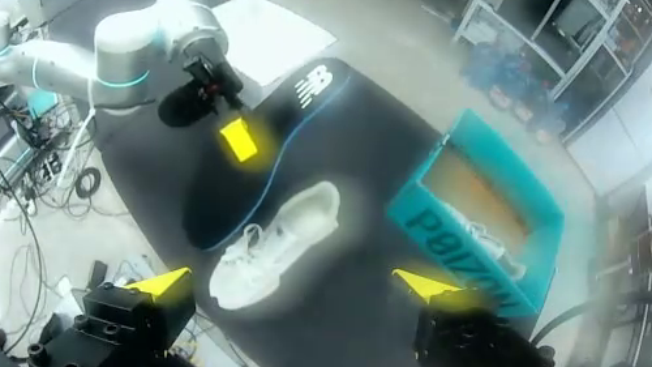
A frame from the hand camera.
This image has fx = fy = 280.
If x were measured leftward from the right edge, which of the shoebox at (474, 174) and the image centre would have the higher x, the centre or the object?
the centre
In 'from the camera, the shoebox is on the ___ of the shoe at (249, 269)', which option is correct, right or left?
right
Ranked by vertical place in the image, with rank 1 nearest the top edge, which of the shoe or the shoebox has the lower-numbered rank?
the shoebox
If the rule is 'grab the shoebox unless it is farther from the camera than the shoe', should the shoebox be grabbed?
no
